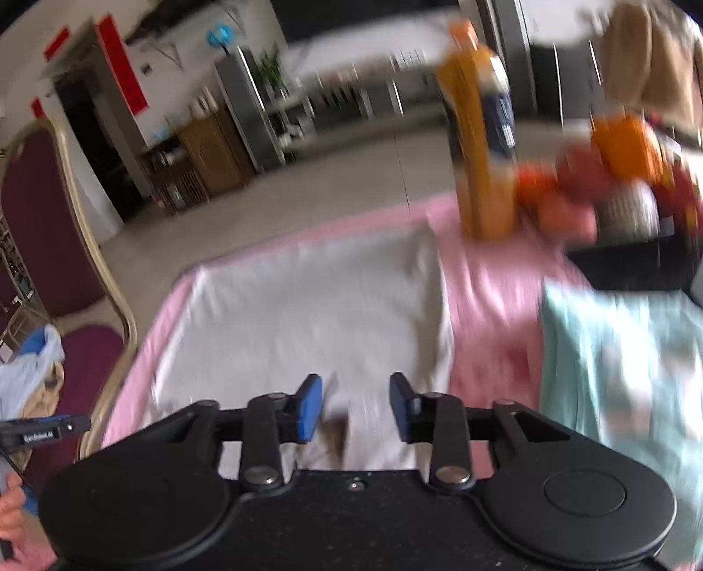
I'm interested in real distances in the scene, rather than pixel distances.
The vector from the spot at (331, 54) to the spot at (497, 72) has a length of 2.14m.
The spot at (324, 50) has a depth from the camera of 1.76m.
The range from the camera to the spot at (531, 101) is 1.75m.
